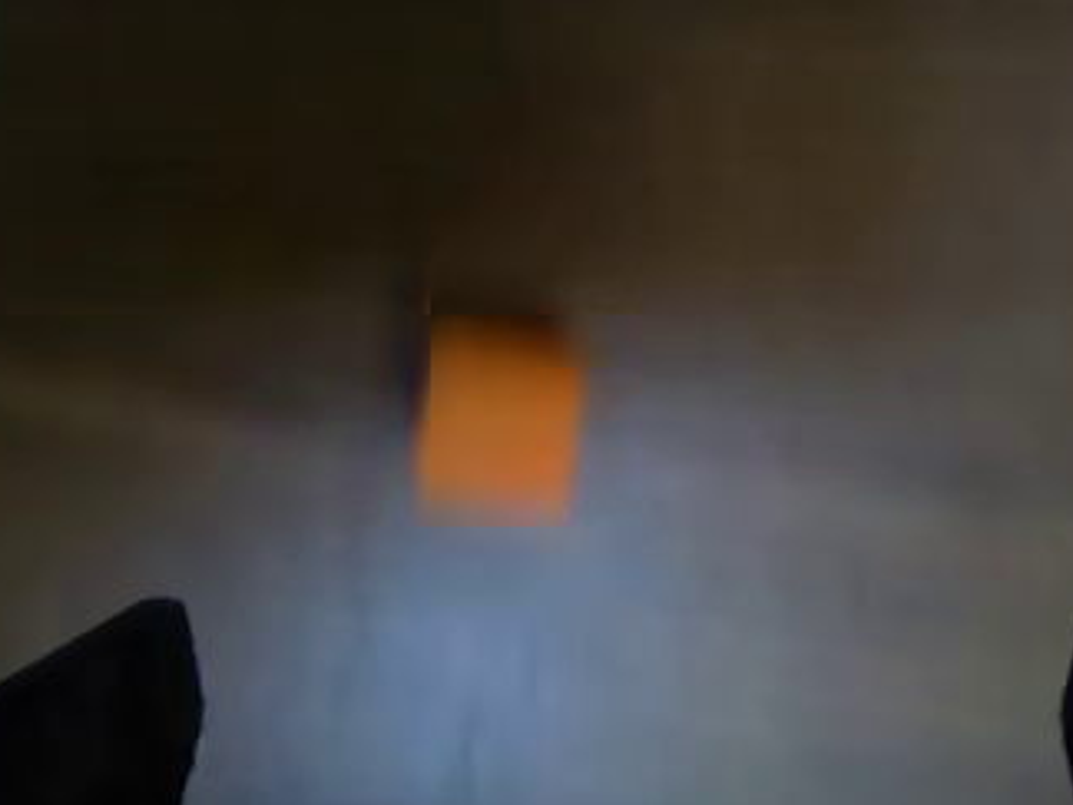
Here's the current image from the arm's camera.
Ignore everything else; how wide is the orange cube at [495, 415]? Answer in cm.
2.6 cm
